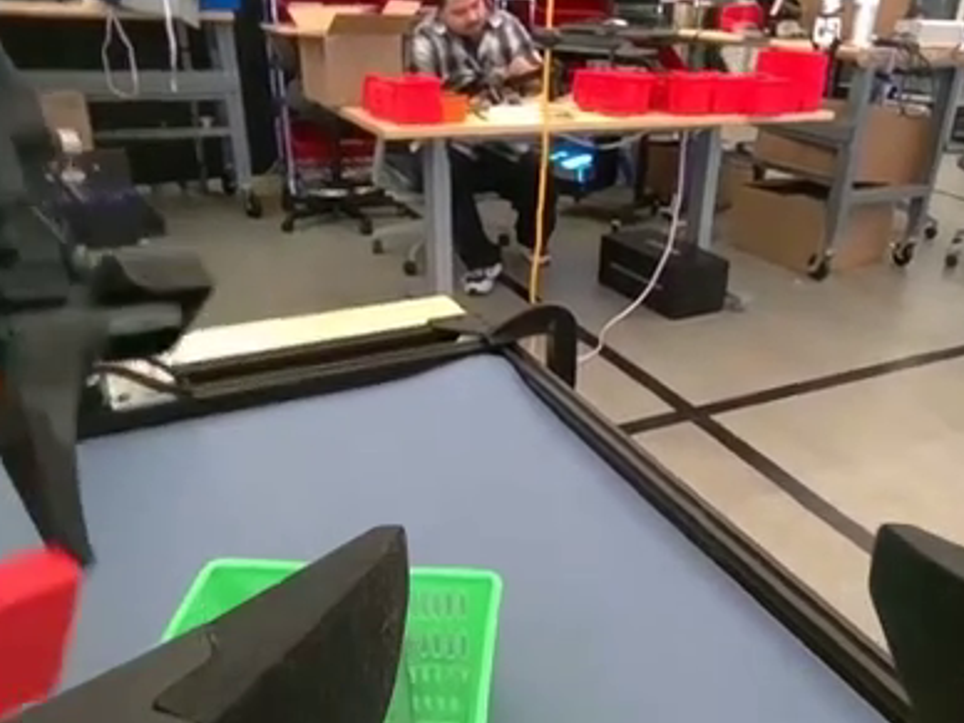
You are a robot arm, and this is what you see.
do i go right to grab the green tray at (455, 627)? Answer yes or no.
Answer: No
In the gripper's camera frame: up or down to point at the green tray? Tell me briefly.
Answer: Shift down.
Going 600 millimetres along the direction the fingers point: short of the green tray still? Answer yes or no.
Answer: No
